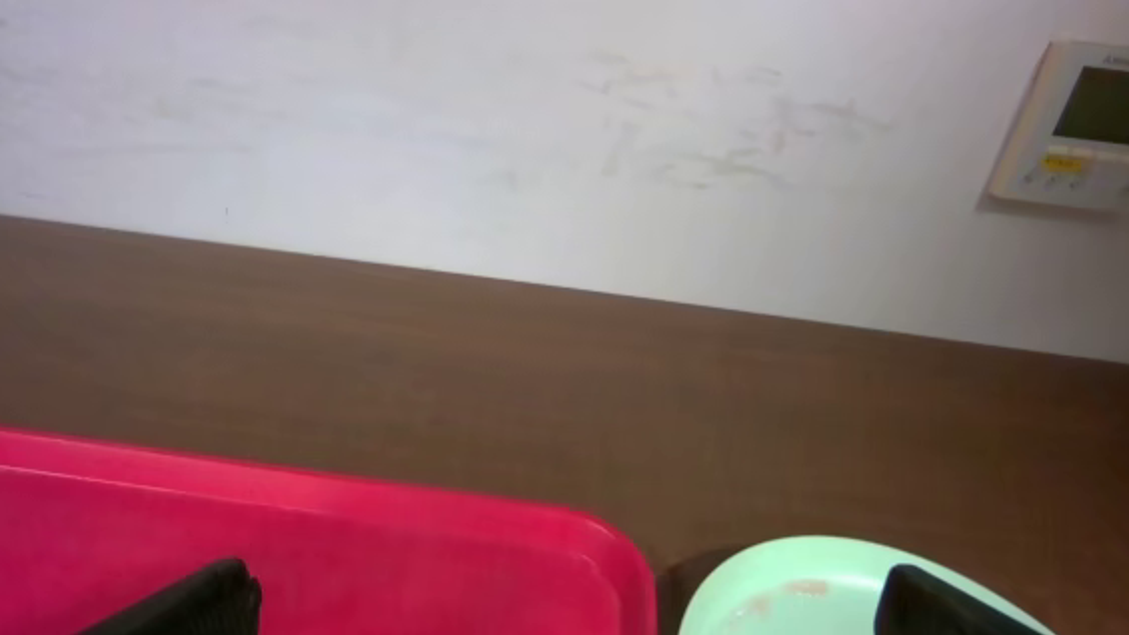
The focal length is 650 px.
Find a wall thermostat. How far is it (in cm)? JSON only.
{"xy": [1110, 130], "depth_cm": 51.7}
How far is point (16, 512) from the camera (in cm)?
30.9
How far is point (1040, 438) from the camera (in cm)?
47.9
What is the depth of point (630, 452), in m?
0.407
